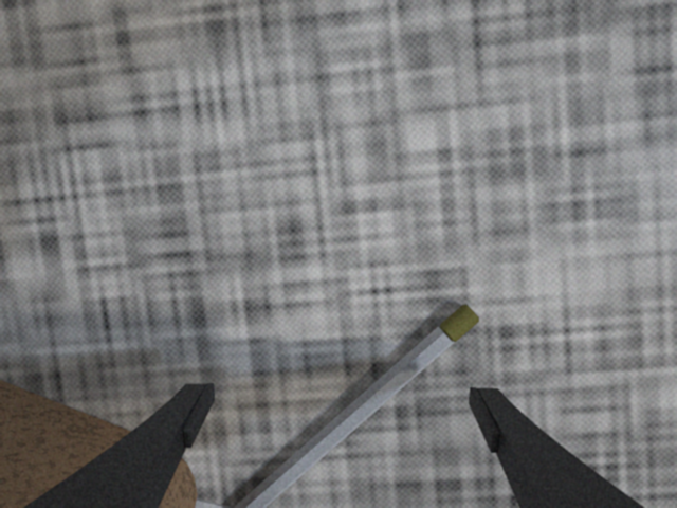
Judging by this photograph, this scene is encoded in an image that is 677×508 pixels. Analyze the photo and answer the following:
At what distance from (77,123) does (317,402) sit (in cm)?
13.8

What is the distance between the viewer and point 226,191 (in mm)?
172

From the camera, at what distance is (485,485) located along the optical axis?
0.583 feet

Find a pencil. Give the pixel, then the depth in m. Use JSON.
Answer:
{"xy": [362, 407], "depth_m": 0.168}

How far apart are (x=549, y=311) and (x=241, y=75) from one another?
141mm

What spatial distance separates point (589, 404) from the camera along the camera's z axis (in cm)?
17.2

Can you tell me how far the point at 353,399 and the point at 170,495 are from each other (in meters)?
0.073

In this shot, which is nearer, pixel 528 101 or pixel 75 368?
pixel 528 101

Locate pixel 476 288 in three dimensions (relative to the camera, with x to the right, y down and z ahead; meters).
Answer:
(0.051, 0.013, 0.170)

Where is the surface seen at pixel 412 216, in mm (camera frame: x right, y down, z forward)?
(27, -14, 169)

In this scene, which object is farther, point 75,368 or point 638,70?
point 75,368

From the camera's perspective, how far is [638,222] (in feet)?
0.540

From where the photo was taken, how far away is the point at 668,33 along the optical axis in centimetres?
15.8

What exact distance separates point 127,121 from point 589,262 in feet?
0.579

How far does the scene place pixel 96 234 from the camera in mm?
177

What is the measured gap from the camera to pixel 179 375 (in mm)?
180

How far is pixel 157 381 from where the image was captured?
0.181 m
